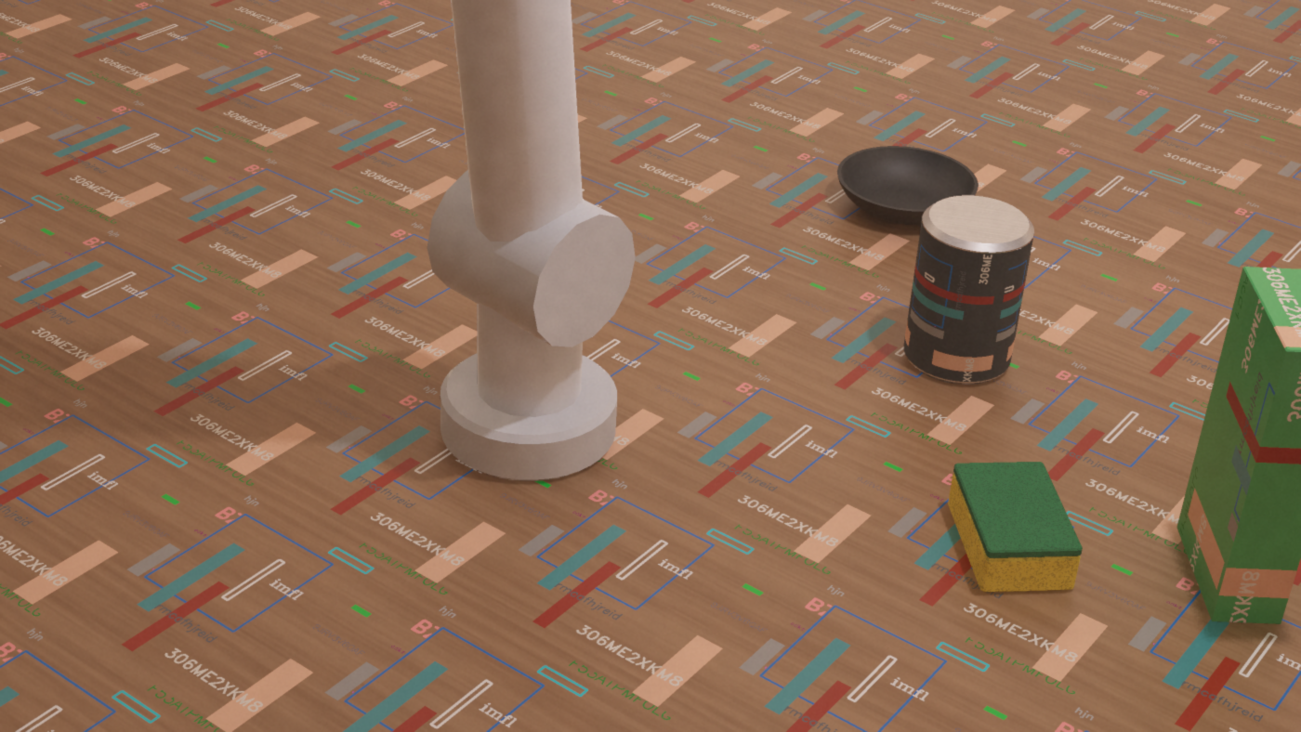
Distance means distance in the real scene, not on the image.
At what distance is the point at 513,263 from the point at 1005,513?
0.32 m

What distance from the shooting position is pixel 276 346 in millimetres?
1278

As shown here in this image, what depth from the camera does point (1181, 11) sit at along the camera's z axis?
6.119 ft

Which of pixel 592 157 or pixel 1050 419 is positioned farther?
pixel 592 157

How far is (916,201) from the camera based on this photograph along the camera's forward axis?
149.2 centimetres

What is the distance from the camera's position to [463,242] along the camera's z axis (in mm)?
1112

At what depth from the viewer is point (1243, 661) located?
1056 millimetres

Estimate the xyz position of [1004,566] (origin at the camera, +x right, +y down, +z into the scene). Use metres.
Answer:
(0.203, 0.115, 1.084)

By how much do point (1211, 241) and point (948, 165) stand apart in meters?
0.21

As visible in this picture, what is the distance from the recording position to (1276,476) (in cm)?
102.6

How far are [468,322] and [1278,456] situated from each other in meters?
0.56

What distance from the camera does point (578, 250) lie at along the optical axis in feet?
3.58

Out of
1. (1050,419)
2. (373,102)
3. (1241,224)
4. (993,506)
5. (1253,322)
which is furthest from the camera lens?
(373,102)

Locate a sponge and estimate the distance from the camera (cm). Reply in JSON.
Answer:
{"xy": [1014, 527], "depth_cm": 109.7}

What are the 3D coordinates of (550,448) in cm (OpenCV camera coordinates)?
(-6.1, 5.0, 114.9)

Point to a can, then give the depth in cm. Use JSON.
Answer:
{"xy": [967, 289], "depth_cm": 123.5}

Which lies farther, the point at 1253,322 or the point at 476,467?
the point at 476,467

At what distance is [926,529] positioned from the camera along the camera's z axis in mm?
1144

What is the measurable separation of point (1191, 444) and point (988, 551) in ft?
0.75
